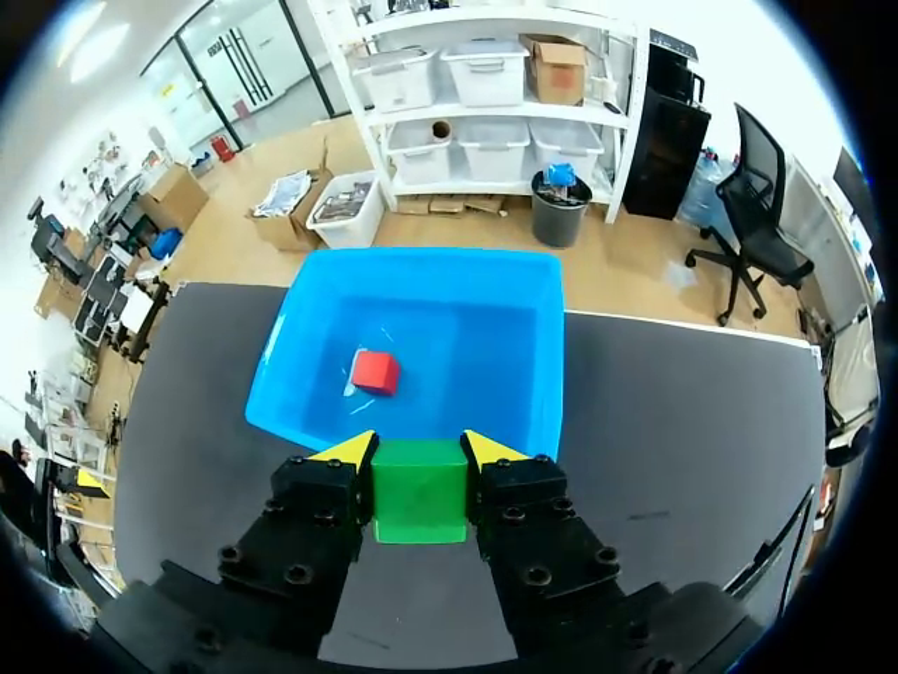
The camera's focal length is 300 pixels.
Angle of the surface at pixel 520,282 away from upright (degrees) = 2
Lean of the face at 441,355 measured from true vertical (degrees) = 88
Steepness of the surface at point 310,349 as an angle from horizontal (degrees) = 83
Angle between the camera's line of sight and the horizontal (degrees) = 63
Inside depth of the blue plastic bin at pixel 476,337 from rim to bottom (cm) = 7.0
